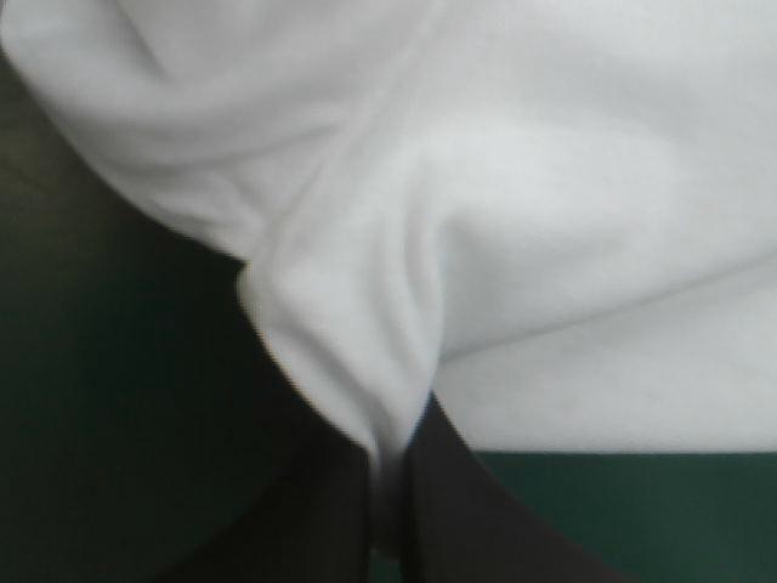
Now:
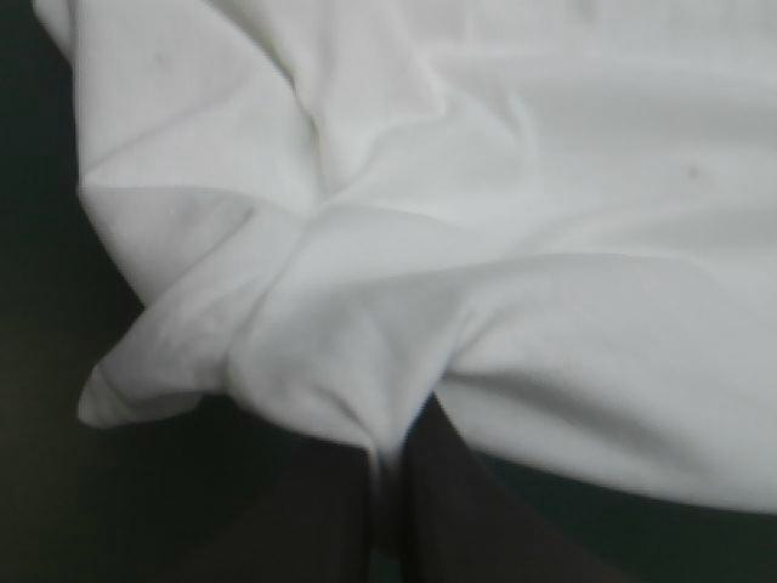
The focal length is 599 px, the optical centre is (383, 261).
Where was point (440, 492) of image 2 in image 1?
on the gripper
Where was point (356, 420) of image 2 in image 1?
moved
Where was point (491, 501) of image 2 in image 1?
on the gripper
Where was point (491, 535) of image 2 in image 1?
on the gripper
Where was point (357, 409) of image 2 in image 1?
moved
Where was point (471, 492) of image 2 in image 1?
on the gripper
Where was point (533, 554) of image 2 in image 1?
on the gripper
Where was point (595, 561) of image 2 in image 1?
on the gripper
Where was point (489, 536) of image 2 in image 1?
on the gripper
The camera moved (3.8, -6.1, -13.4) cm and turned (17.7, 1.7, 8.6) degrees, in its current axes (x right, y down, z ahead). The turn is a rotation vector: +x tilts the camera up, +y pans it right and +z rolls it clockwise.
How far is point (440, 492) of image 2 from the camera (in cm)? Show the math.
In image 1: it moves with the camera, so can't triangulate
Estimated depth ≈ 7.7 cm
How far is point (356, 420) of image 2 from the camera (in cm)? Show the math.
In image 1: it moved, so can't triangulate
Estimated depth ≈ 9.6 cm
